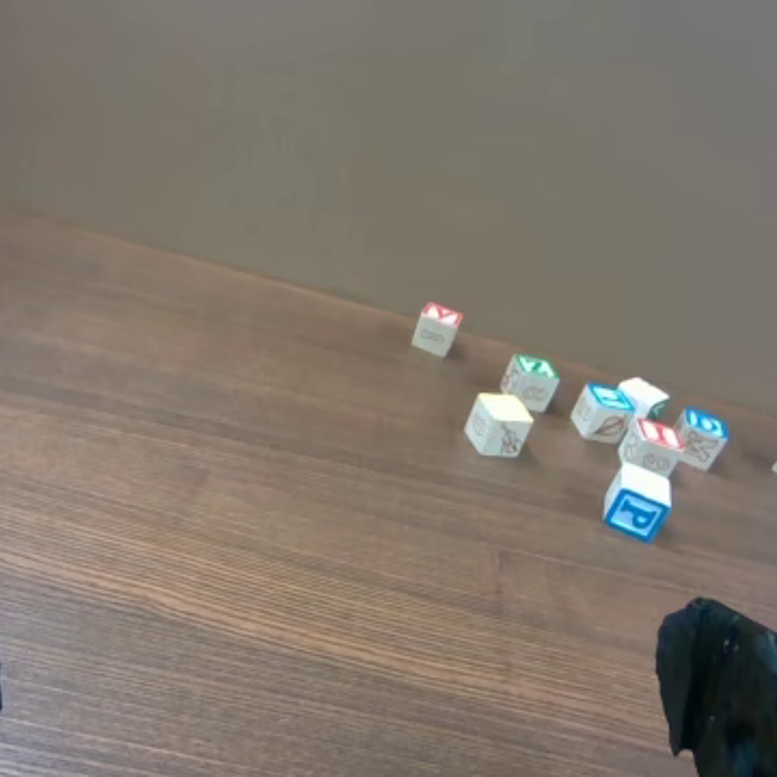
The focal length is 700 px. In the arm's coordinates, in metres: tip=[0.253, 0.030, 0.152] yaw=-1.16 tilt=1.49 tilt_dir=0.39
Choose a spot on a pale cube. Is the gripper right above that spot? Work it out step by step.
Pale cube: at (499, 419)
Going straight down, the gripper lands: below the picture
Offset right in the picture: about 0.139 m
Offset up in the picture: about 0.316 m
Picture right, in the arm's axes = (cos(yaw), sin(yaw)) = (cos(-1.16), sin(-1.16)) = (0.399, -0.917)
Picture up, in the arm's axes = (-sin(yaw), cos(yaw)) = (0.917, 0.399)
Move = offset right * picture right + offset up * picture up = 0.139 * (0.399, -0.917) + 0.316 * (0.917, 0.399) = (0.345, -0.001) m
Goal = tip + move = (0.253, 0.030) + (0.345, -0.001) = (0.598, 0.029) m
Length of the move = sqrt(0.345^2 + (-0.001)^2) = 0.345 m
Lined up (within 0.02 m)? 0.345 >= 0.02, so no
